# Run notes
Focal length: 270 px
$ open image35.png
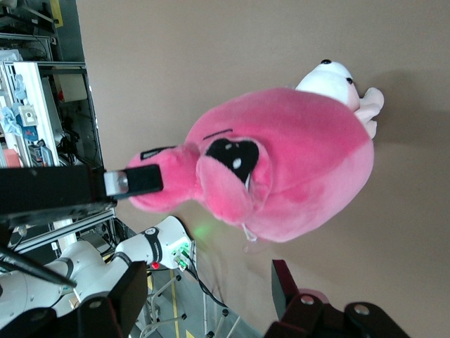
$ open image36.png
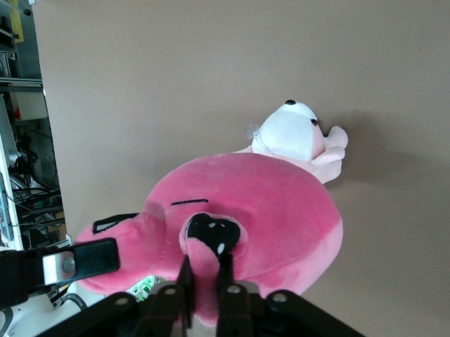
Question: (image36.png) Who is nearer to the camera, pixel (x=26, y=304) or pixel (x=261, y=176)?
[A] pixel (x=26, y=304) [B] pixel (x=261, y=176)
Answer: [B]

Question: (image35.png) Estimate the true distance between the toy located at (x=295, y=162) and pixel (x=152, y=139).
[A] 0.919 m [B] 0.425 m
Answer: [A]

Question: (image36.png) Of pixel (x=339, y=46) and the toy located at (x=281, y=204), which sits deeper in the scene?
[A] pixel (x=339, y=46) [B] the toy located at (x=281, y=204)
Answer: [A]

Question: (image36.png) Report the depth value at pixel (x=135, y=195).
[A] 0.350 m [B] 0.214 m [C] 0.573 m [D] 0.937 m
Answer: [D]

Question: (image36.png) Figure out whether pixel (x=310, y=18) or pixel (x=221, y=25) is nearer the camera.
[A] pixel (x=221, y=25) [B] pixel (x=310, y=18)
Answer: [B]

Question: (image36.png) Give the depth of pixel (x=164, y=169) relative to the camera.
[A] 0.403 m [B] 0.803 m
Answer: [B]

